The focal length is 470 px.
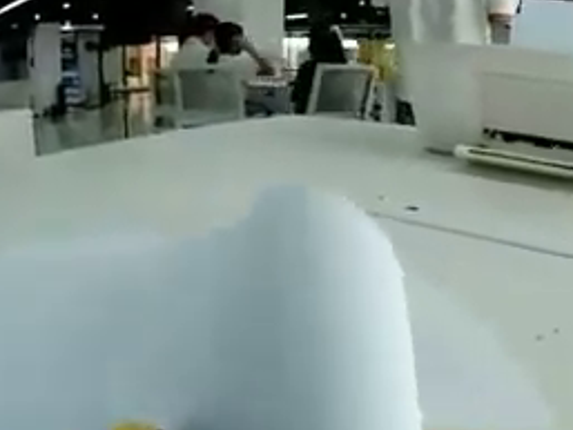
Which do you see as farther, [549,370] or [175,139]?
[175,139]

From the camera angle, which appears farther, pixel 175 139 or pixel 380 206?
pixel 175 139

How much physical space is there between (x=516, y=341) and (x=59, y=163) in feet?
1.76

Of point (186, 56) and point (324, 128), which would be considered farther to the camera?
point (186, 56)

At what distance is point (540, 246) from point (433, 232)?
7.4 cm

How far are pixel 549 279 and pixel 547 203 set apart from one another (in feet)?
0.58

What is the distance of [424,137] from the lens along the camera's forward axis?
61.5 cm

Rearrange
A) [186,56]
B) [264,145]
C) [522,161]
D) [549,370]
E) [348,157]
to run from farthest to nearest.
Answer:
[186,56]
[264,145]
[348,157]
[522,161]
[549,370]

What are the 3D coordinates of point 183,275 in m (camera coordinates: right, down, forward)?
(-0.052, 0.030, 0.233)

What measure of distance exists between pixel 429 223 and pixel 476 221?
3.9 centimetres

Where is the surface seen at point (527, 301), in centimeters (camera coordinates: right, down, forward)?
(11.7, 4.2, 20.5)

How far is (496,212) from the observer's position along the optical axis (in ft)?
1.13

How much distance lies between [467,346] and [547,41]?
0.74m

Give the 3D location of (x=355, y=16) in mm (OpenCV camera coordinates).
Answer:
(841, -2428, 5354)

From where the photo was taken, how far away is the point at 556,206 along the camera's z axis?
0.37 metres

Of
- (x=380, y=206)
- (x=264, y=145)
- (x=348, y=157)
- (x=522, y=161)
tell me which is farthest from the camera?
(x=264, y=145)

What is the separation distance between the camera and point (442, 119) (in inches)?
23.05

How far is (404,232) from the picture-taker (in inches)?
11.96

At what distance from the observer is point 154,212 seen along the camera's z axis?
0.34 metres

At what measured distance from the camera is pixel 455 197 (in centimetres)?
38.9

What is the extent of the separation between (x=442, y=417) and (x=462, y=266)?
0.13 metres

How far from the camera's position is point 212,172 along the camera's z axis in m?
0.47

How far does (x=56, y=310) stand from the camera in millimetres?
189
